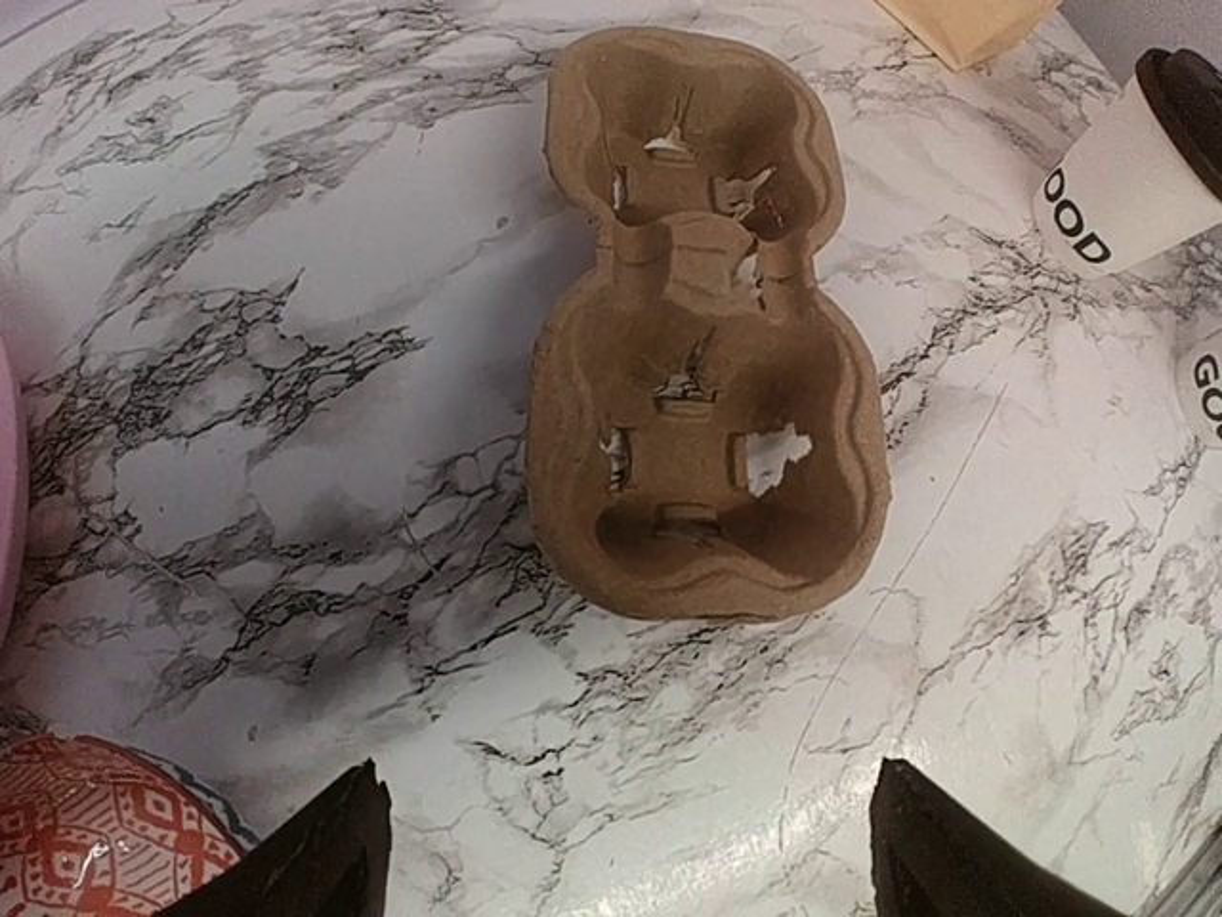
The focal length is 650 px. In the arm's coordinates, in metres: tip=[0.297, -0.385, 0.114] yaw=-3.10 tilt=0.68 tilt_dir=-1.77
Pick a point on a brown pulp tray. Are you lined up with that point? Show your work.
Brown pulp tray: at (707, 447)
Going straight down, the gripper lands at: (568, 715)
Gap right in the picture ≈ 0.048 m
Gap up in the picture ≈ 0.087 m
Picture right, in the arm's axes = (cos(yaw), sin(yaw)) = (cos(-3.10), sin(-3.10)) = (-0.999, -0.042)
Picture up, in the arm's axes = (-sin(yaw), cos(yaw)) = (0.042, -0.999)
Move = gap right · picture right + gap up · picture up = 0.048 · (-0.999, -0.042) + 0.087 · (0.042, -0.999) = (-0.044, -0.089) m
New position = tip + move = (0.297, -0.385) + (-0.044, -0.089) = (0.253, -0.474) m
Length of the move = √((-0.044)² + (-0.089)²) = 0.099 m
Lined up (within 0.02 m)? 0.099 ≥ 0.02, so no
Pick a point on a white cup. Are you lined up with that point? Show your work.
White cup: at (1135, 190)
Going straight down, the gripper lands at: (568, 715)
Gap right in the picture ≈ 0.245 m
Gap up in the picture ≈ 0.200 m
Picture right, in the arm's axes = (cos(yaw), sin(yaw)) = (cos(-3.10), sin(-3.10)) = (-0.999, -0.042)
Picture up, in the arm's axes = (-sin(yaw), cos(yaw)) = (0.042, -0.999)
Move = gap right · picture right + gap up · picture up = 0.245 · (-0.999, -0.042) + 0.200 · (0.042, -0.999) = (-0.236, -0.210) m
New position = tip + move = (0.297, -0.385) + (-0.236, -0.210) = (0.061, -0.595) m
Length of the move = √((-0.236)² + (-0.210)²) = 0.316 m
Lined up (within 0.02 m)? 0.316 ≥ 0.02, so no
